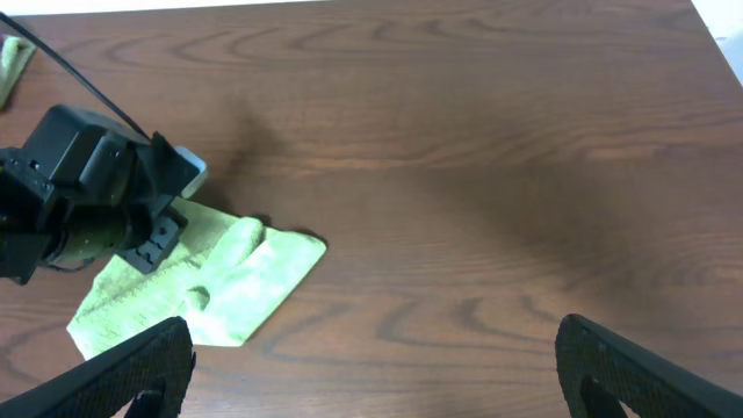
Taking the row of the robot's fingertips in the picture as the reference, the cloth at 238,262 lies above it.
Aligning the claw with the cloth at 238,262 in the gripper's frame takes 15 cm to the left and 17 cm down.
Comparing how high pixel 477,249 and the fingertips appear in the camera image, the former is higher.
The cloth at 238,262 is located 37 cm from the end effector's fingertips.
